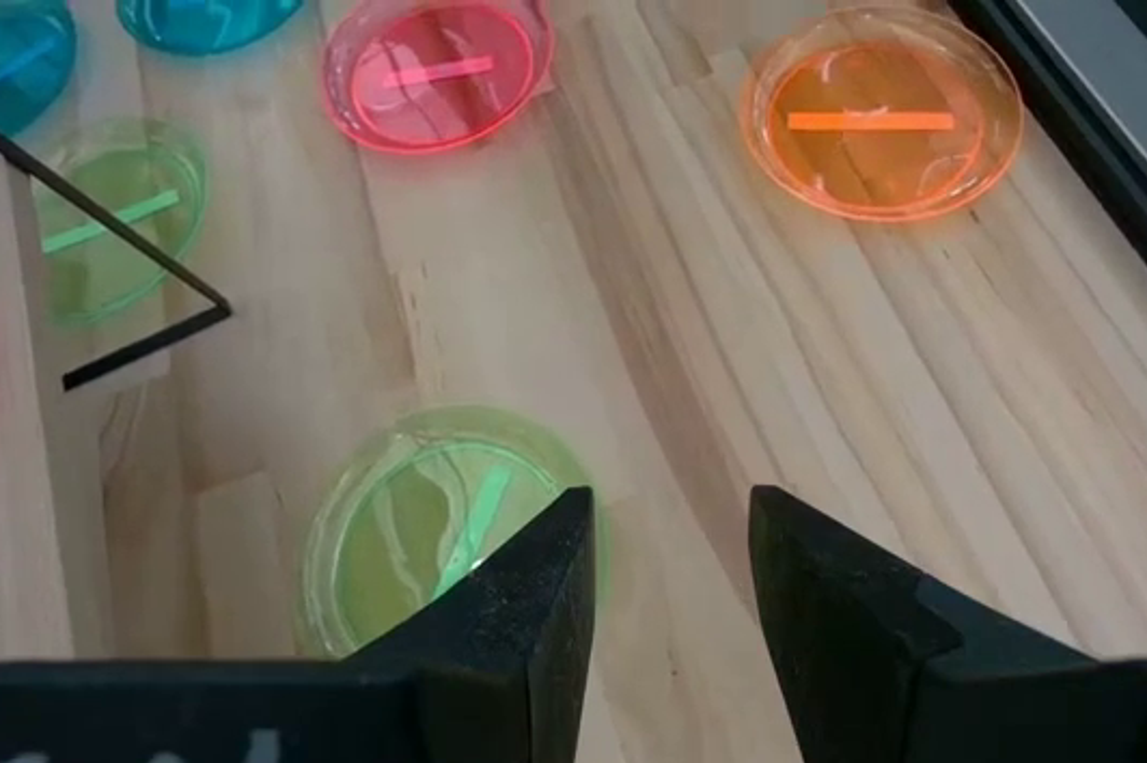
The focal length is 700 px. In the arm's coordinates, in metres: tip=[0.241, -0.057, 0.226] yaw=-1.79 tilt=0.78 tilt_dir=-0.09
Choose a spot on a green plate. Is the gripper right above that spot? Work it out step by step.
Green plate: at (447, 529)
Going straight down, the gripper lands at: (697, 638)
Offset right in the image ~ -0.125 m
Offset up in the image ~ 0.053 m
Image right, in the arm's axes = (cos(yaw), sin(yaw)) = (cos(-1.79), sin(-1.79)) = (-0.217, -0.976)
Image up, in the arm's axes = (-sin(yaw), cos(yaw)) = (0.976, -0.217)
Move = offset right * image right + offset up * image up = -0.125 * (-0.217, -0.976) + 0.053 * (0.976, -0.217) = (0.079, 0.110) m
Goal = tip + move = (0.241, -0.057) + (0.079, 0.110) = (0.320, 0.053) m
Length of the move = sqrt(0.079**2 + 0.110**2) = 0.135 m
Lined up (within 0.02 m)? 0.135 >= 0.02, so no
